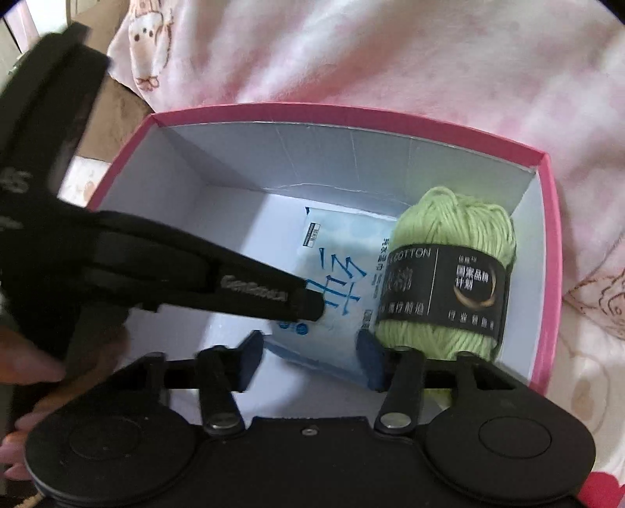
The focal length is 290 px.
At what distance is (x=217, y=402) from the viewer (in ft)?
0.218

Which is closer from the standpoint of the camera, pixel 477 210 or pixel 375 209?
pixel 477 210

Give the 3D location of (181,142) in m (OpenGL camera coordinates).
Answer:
(-0.102, 0.109, -0.207)

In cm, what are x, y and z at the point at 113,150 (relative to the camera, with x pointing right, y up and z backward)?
(-25.8, 17.0, -30.9)

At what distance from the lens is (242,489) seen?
0.136 feet

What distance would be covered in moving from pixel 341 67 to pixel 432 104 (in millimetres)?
59

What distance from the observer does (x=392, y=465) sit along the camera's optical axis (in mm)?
47

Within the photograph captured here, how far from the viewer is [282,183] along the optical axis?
0.740ft

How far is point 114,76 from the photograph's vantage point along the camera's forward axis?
0.751 ft

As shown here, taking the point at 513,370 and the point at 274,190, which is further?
the point at 274,190

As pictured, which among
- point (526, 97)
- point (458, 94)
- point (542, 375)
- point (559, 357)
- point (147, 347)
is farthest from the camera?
point (147, 347)

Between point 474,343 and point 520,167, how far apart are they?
0.304 ft

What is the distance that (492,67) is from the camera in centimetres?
10.3

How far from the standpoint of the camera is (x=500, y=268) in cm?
13.2

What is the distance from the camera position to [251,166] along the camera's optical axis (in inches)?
8.52

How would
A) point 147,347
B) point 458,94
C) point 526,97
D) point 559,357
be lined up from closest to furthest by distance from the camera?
1. point 526,97
2. point 458,94
3. point 559,357
4. point 147,347

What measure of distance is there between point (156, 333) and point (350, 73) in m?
0.235

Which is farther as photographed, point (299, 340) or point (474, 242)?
point (299, 340)

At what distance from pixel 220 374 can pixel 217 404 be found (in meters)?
0.016

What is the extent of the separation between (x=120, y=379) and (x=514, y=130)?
20.6cm

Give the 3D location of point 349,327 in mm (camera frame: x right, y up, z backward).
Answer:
(25, -29, -179)

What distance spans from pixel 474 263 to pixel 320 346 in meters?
0.101

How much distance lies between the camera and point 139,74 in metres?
0.206
